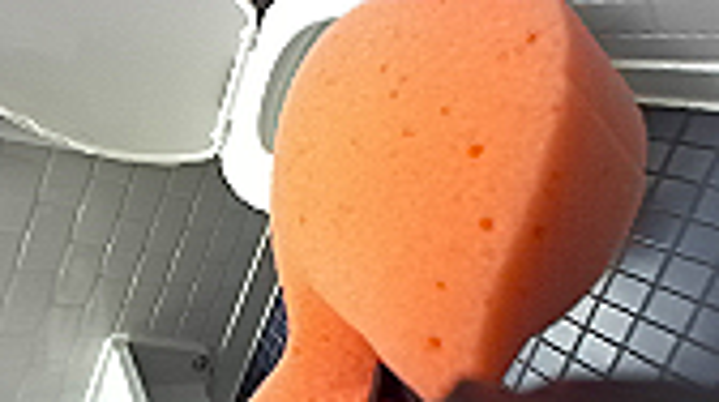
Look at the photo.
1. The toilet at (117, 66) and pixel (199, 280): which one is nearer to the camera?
the toilet at (117, 66)
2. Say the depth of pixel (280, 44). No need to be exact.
approximately 0.61 metres
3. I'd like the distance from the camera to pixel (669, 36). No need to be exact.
approximately 0.45 metres
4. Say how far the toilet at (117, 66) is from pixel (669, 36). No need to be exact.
approximately 0.78 metres
